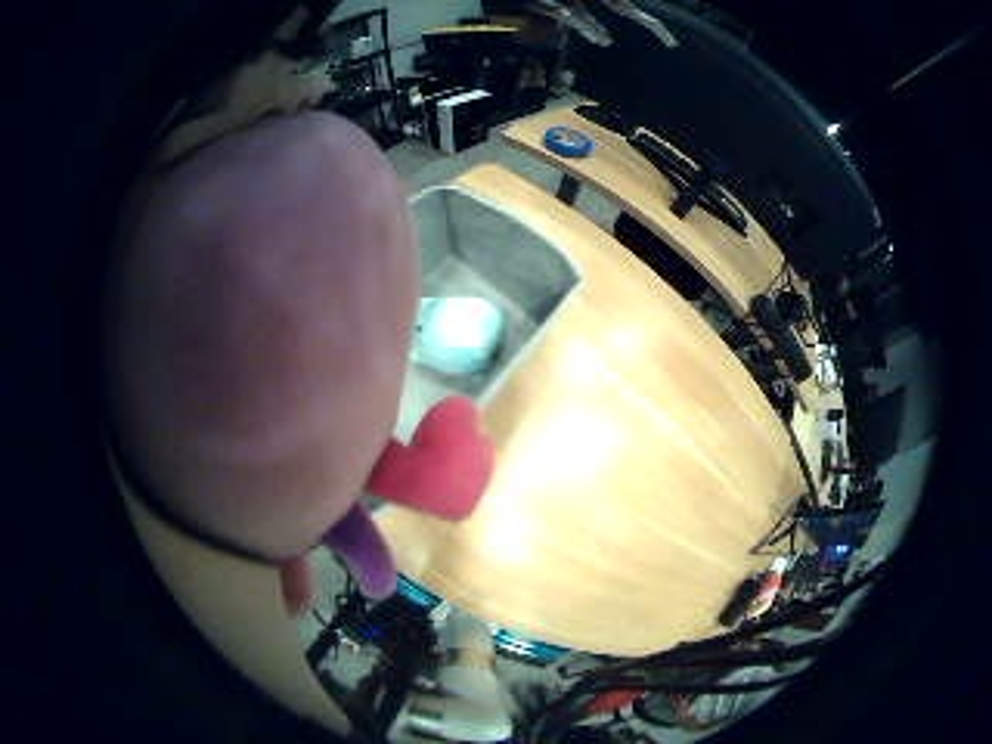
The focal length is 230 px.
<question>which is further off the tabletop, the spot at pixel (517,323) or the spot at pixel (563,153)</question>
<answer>The spot at pixel (563,153) is higher.</answer>
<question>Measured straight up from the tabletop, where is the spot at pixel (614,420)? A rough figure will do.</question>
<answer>It's 0 centimeters up.</answer>
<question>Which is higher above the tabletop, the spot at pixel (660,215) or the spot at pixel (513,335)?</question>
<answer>The spot at pixel (660,215) is higher.</answer>
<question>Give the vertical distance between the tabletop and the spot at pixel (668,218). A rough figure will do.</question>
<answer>Its height is 7 centimeters.</answer>
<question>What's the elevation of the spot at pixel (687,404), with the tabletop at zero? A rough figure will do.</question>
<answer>Its height is 0 centimeters.</answer>
